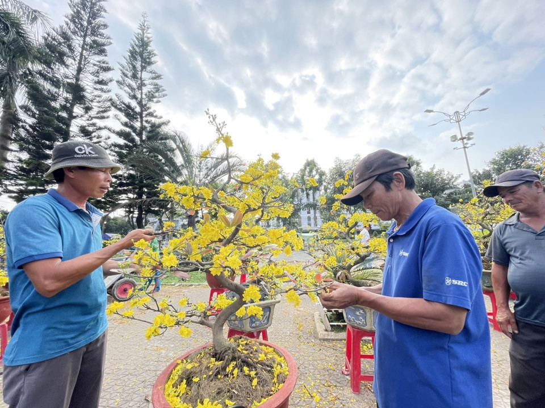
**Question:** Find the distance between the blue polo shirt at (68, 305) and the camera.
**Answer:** 113.7 centimeters

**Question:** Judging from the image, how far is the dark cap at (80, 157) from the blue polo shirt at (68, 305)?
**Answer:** 62.0 centimeters

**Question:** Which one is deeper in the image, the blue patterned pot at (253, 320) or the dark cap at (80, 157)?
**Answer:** the blue patterned pot

